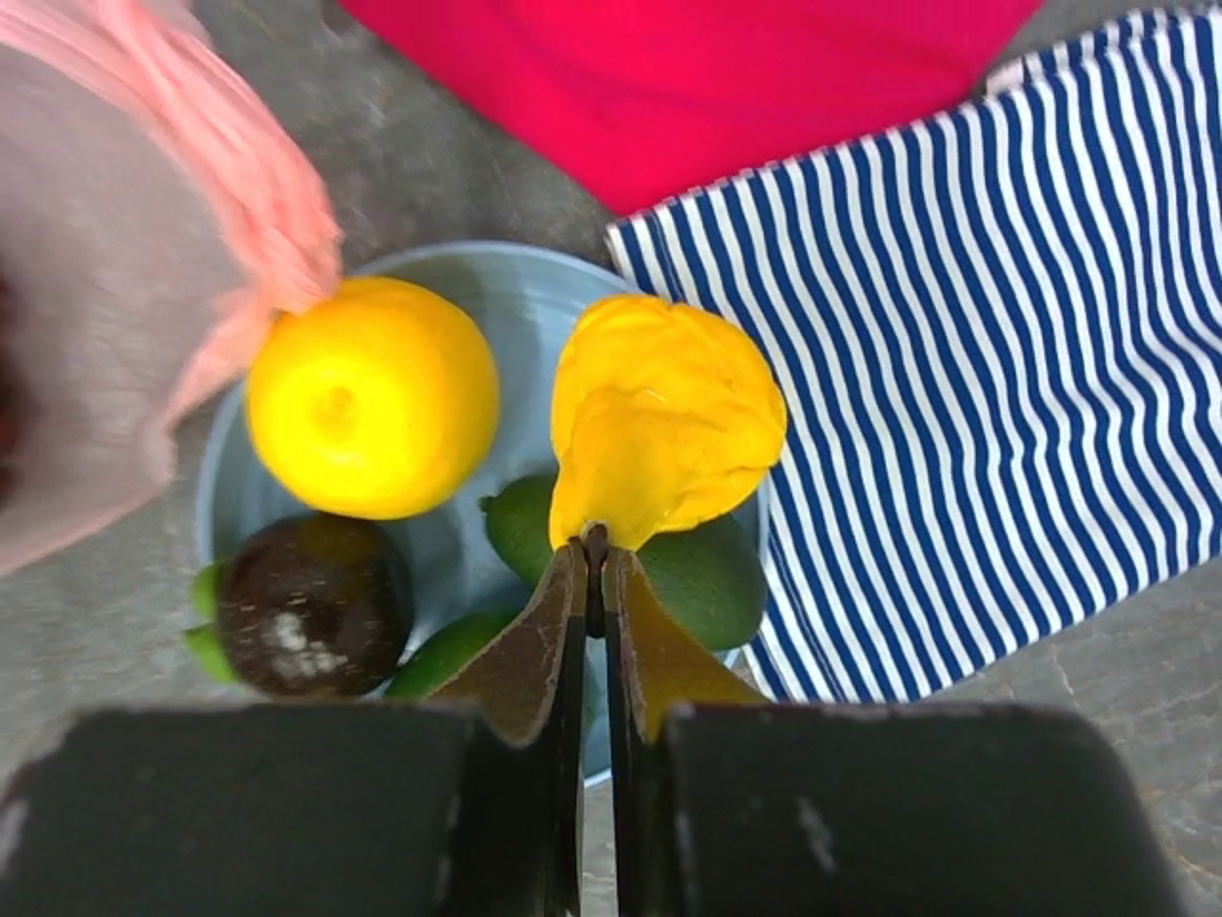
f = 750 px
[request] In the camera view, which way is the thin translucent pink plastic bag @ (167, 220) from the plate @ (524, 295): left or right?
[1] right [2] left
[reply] [2]
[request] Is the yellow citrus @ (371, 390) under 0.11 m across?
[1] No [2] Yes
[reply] [2]
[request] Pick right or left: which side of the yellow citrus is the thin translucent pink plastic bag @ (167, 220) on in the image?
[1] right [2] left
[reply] [2]
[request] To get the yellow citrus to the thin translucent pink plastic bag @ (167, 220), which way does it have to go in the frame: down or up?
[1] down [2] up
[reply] [2]
